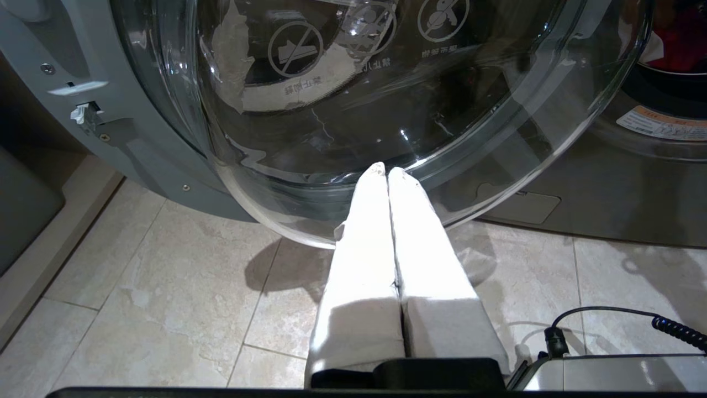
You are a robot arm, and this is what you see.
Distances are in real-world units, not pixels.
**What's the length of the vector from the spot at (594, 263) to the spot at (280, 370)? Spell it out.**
seventy-three centimetres

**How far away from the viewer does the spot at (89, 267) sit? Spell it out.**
ninety centimetres

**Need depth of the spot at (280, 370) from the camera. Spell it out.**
seventy-four centimetres

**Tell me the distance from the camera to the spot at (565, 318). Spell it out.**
seventy-five centimetres

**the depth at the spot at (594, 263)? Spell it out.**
eighty-one centimetres

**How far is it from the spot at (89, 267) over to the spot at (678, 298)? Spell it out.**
one hundred thirty-six centimetres

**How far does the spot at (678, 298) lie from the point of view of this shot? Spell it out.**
seventy-six centimetres

